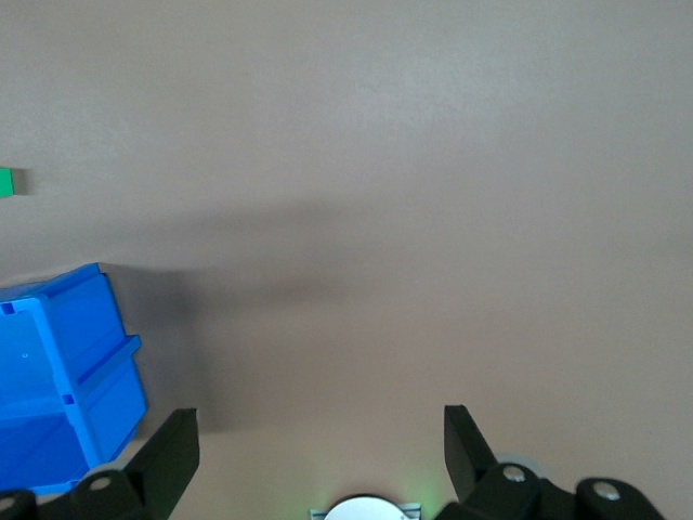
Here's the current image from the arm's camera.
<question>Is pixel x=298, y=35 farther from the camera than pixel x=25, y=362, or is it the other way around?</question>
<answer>pixel x=25, y=362</answer>
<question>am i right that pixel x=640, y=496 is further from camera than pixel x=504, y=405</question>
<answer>No</answer>
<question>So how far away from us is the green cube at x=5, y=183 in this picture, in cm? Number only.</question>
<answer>54.4</answer>
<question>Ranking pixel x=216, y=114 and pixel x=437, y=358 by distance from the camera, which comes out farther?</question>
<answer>pixel x=437, y=358</answer>
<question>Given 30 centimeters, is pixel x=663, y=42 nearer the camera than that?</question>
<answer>No</answer>
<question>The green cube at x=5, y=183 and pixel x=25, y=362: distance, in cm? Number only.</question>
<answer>26.3</answer>
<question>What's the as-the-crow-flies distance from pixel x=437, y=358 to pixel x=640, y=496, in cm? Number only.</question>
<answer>52.1</answer>
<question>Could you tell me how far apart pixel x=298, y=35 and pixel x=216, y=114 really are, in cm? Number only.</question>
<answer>13.9</answer>
